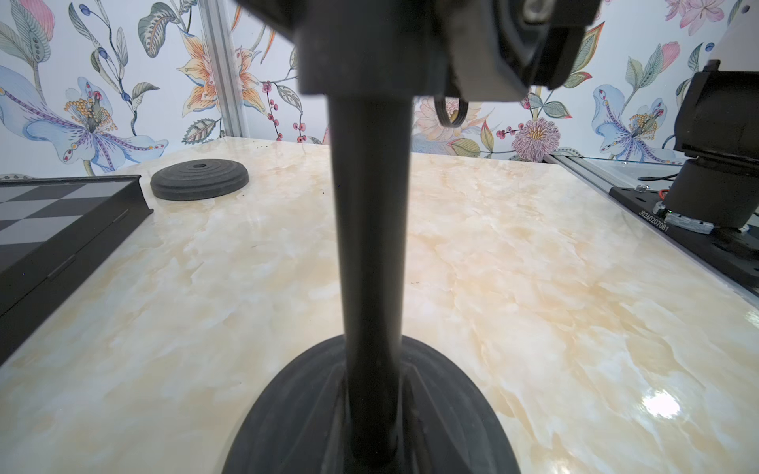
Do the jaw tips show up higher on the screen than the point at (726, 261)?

No.

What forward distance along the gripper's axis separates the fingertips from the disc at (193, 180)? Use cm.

25.2 cm.

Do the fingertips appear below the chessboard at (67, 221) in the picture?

Yes.

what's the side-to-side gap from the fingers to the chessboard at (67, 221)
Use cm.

22.1 cm left.

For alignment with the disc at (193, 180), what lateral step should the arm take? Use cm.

22.1 cm left.

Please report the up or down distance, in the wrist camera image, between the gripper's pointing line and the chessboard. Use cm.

0.8 cm up.

